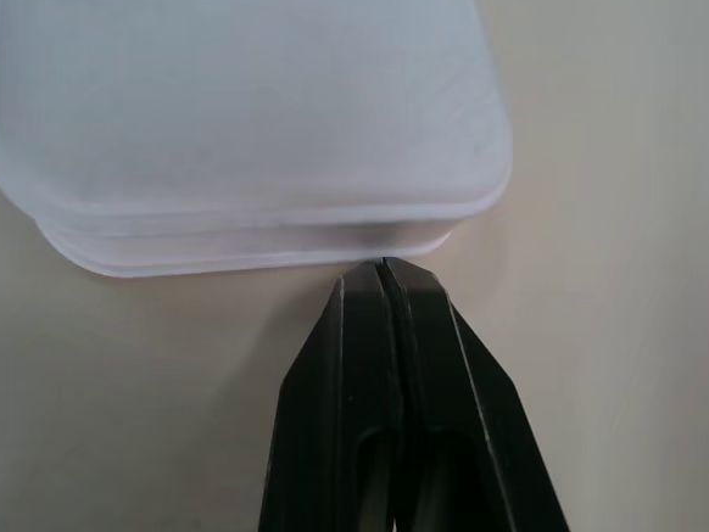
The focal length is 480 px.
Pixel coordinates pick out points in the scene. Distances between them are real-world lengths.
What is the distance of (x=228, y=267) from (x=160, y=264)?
0.01 m

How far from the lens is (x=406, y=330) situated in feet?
0.22

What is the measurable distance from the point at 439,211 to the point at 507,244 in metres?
0.04

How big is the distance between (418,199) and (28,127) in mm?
61

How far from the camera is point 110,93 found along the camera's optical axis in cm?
7.4

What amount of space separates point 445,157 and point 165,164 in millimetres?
47

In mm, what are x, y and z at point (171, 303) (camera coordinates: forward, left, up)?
(91, 35, -7)

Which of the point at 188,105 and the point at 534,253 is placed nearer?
the point at 188,105

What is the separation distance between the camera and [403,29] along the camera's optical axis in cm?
9.3

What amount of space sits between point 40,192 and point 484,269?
87 mm

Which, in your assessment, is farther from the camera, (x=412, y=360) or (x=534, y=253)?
(x=534, y=253)

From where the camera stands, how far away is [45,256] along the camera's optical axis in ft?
0.29

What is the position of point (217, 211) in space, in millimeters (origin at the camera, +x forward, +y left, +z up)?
(71, 20, 8)

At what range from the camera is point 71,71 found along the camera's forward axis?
7.4 centimetres

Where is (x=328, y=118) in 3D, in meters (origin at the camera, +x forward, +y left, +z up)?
(0.082, 0.004, 0.025)

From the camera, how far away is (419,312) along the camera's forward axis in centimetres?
6.8

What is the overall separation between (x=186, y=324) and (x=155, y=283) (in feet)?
0.03

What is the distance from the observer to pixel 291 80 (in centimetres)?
8.3

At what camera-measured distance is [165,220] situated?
0.07 m

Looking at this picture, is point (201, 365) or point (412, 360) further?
point (201, 365)

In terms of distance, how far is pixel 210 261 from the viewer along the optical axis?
0.09 m
